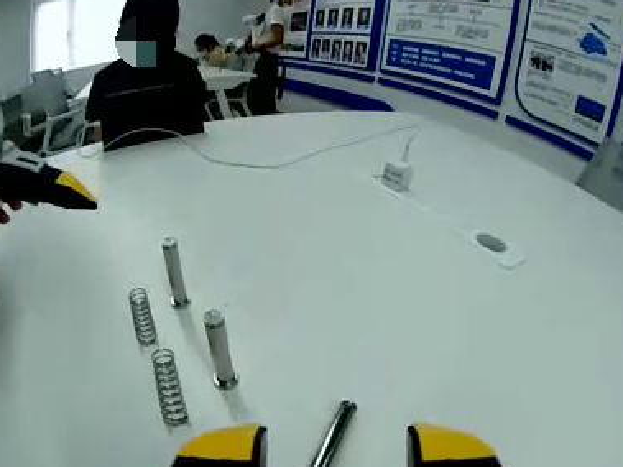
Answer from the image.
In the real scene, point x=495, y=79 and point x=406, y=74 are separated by 0.828 m, point to point.
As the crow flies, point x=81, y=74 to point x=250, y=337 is 4.734 m.
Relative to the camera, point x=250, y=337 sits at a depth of 0.236 m.
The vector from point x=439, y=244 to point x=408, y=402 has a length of 0.215 m.
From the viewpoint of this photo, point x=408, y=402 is 0.194 m away.
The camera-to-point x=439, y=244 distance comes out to 0.368 m.
